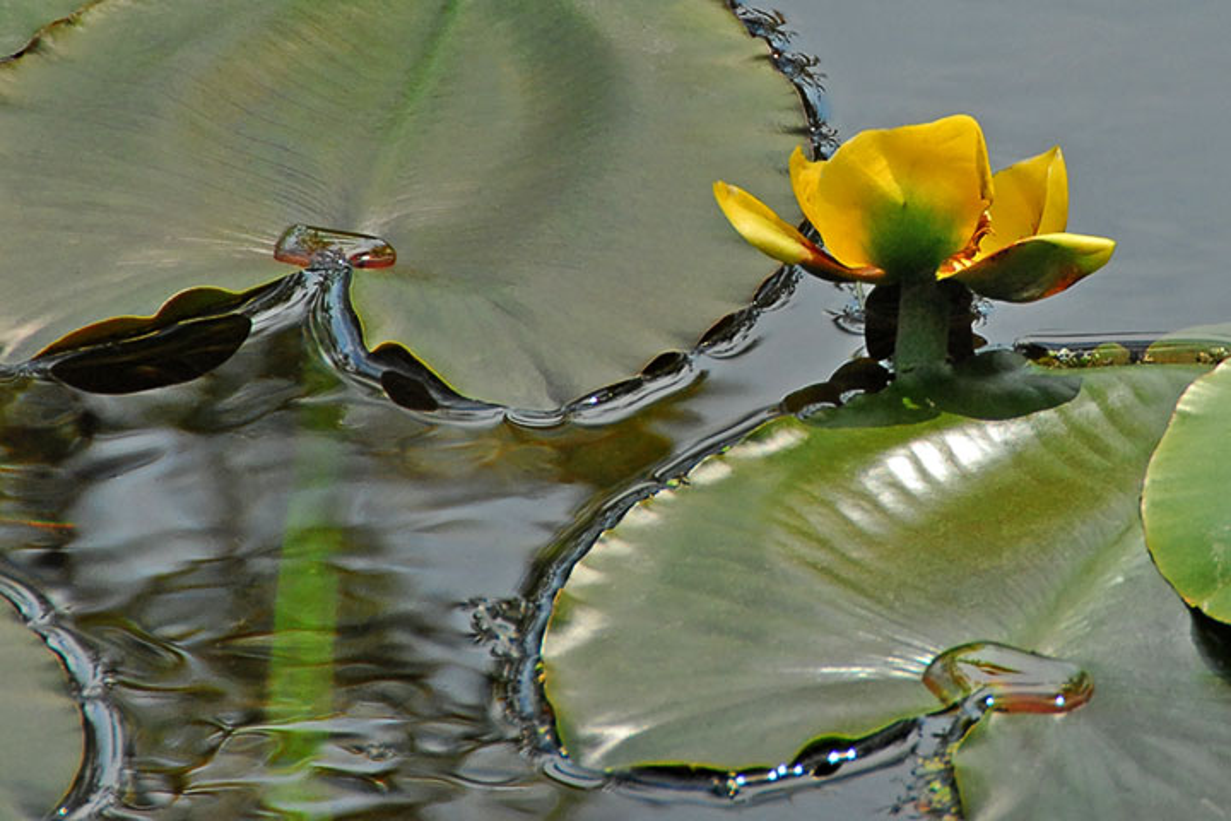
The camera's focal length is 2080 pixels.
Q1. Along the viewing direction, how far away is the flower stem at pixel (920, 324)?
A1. approximately 399mm

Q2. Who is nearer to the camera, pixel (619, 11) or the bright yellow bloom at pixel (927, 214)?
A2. the bright yellow bloom at pixel (927, 214)

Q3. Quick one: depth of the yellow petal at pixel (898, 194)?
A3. approximately 378mm

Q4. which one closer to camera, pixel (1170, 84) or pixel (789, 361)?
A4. pixel (789, 361)

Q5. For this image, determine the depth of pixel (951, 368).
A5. approximately 399mm

